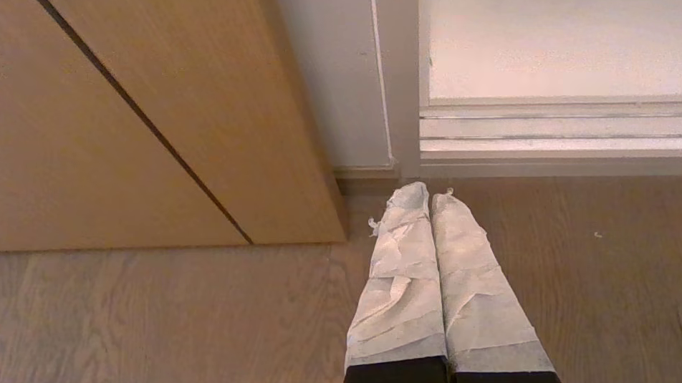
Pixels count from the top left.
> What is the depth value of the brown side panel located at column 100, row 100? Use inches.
18.9
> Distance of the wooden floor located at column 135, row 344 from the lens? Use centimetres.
76.6
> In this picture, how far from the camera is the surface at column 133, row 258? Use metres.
0.844
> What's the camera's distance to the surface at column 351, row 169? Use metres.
0.800
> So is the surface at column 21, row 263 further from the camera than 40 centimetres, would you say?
Yes.
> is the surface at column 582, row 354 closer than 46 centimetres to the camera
No.
